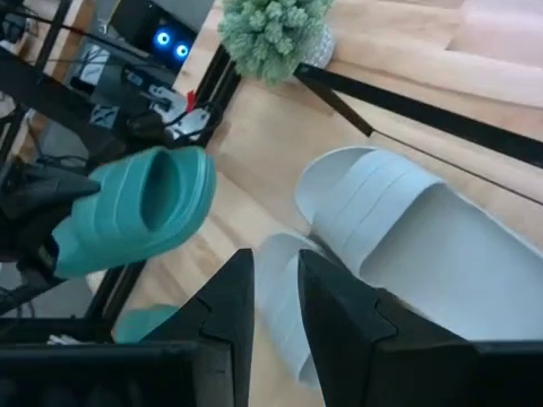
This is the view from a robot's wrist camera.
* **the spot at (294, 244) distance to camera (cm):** 36
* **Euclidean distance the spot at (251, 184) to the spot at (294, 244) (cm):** 18
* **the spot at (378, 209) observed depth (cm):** 28
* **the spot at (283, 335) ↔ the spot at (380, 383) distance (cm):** 27
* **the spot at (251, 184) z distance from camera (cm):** 53
